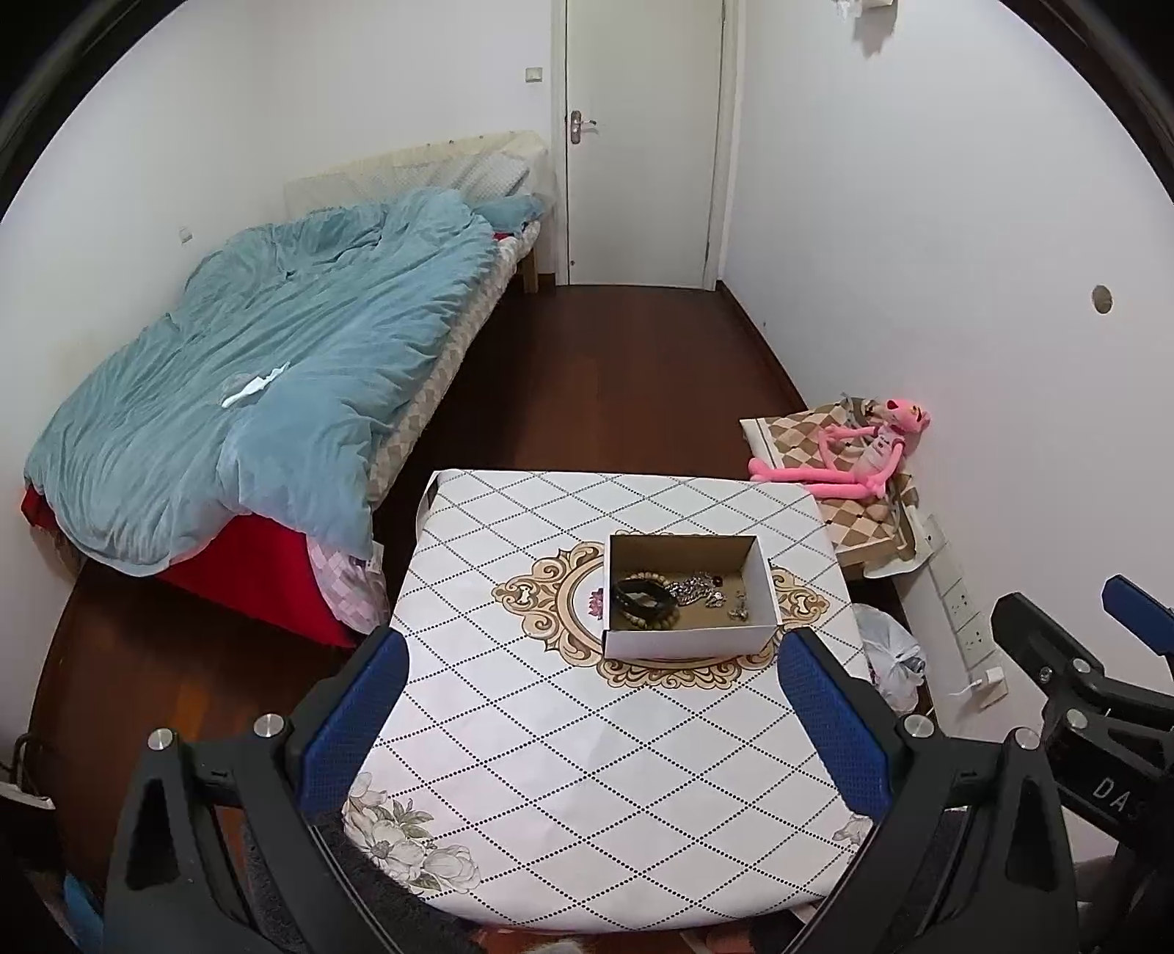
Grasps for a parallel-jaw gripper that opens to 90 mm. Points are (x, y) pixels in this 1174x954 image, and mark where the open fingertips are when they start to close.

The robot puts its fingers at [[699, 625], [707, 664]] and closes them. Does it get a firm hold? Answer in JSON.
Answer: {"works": true}

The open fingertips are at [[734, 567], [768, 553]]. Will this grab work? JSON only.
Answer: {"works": true}

